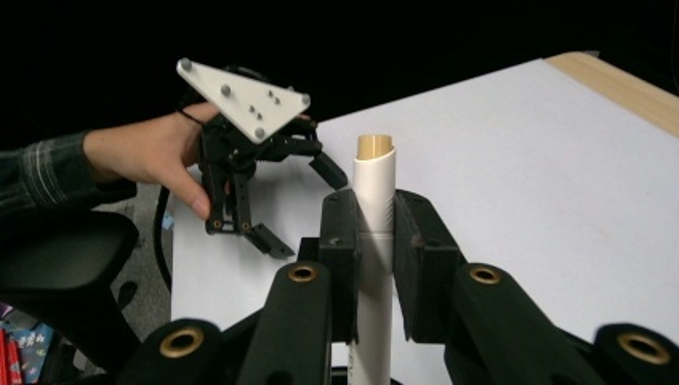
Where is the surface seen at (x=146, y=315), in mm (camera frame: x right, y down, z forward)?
(-558, 356, 1002)

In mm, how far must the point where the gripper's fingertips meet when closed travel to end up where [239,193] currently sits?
195

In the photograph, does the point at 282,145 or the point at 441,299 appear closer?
the point at 441,299

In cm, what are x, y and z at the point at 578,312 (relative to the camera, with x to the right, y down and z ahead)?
(17.0, 8.5, 24.5)

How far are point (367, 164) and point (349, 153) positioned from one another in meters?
0.298

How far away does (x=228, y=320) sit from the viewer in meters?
0.273

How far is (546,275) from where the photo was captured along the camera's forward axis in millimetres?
267

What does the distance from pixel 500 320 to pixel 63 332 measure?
1.643 ft

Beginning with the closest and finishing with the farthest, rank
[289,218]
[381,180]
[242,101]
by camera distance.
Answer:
[381,180] < [242,101] < [289,218]

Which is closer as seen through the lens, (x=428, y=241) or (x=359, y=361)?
(x=428, y=241)

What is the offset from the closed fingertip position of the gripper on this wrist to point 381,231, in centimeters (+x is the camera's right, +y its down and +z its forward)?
(0.3, 0.5, -1.3)

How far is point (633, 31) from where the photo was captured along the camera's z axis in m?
1.320

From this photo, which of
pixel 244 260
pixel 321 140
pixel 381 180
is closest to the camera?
pixel 381 180

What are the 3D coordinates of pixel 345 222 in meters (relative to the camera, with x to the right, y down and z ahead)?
(0.001, 0.007, 0.084)

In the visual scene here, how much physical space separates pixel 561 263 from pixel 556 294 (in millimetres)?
28

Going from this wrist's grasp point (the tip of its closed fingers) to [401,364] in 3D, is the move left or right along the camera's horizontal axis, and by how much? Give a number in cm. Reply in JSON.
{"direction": "right", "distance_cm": 3.3}

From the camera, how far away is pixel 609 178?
0.324 meters

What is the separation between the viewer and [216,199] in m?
0.274

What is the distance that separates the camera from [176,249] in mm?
327

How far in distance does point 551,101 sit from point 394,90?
75.9 cm

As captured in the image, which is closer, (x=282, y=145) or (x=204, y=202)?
(x=204, y=202)

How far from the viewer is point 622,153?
0.344 m

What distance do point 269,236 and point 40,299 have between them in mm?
214

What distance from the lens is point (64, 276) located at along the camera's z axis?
0.973ft

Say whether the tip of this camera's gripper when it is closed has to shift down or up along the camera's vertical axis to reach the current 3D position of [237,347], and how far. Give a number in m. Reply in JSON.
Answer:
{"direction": "down", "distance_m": 0.021}

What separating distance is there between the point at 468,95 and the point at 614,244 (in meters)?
0.240

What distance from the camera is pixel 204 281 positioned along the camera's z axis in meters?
0.300
